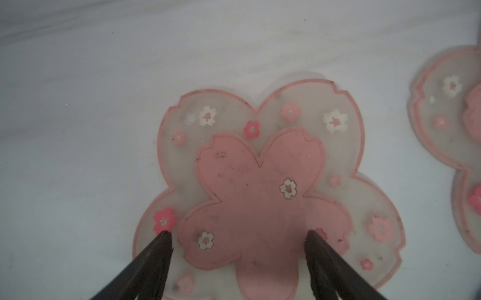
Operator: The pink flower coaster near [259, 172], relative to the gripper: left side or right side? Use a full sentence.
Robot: Aligning the TCP with the pink flower coaster near [259, 172] requires a shift to the right.
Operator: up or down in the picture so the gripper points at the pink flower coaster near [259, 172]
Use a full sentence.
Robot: In my own camera frame, to point at the pink flower coaster near [259, 172] I have to go up.
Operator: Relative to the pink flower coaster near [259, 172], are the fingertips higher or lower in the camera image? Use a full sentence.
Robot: In the camera image, the fingertips appear lower than the pink flower coaster near [259, 172].
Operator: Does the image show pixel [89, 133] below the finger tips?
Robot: No.
